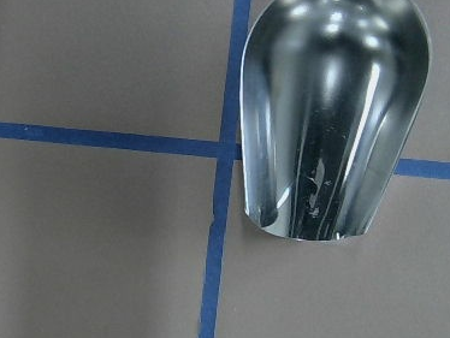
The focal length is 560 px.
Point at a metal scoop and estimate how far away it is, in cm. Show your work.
Position in the image: (332, 111)
Endpoints: (241, 79), (426, 79)
Size in the image = 426 - 241 = 185 px
Real size ≈ 9.6 cm
Depth = focal length × real size / size in the image = 560 × 9.6 / 185 = 29.1 cm
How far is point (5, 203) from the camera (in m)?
0.355
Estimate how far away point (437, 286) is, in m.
0.331
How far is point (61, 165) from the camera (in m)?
0.350
